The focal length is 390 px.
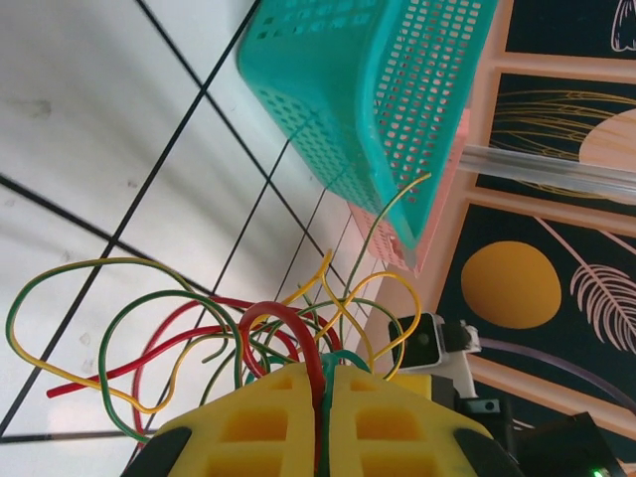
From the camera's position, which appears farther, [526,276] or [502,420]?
[526,276]

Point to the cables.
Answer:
[199, 328]

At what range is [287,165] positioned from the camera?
33.5cm

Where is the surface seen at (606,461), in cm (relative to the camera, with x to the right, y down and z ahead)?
(19.3, 14.7, 25.9)

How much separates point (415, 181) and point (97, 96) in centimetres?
31.5

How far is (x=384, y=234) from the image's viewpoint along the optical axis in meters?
0.502

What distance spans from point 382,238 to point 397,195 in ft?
0.868

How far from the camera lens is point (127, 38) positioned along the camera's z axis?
0.178 meters

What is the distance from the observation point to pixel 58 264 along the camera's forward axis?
0.582 feet

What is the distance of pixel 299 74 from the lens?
209mm

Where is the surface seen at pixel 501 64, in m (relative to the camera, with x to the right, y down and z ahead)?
(0.307, -0.292, 0.645)

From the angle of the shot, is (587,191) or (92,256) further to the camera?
(587,191)

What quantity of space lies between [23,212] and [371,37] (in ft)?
0.531

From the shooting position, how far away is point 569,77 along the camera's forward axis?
2.027ft

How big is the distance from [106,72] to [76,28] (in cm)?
2.0

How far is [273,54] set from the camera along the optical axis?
22.0cm

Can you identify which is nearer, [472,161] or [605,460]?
[605,460]

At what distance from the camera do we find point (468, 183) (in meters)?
0.865
